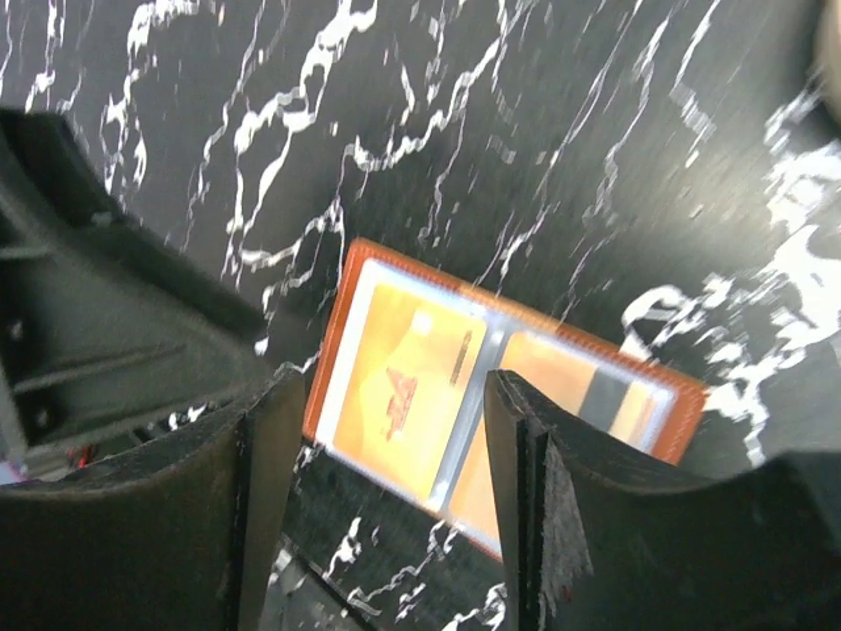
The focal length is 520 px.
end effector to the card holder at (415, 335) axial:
5.4 cm
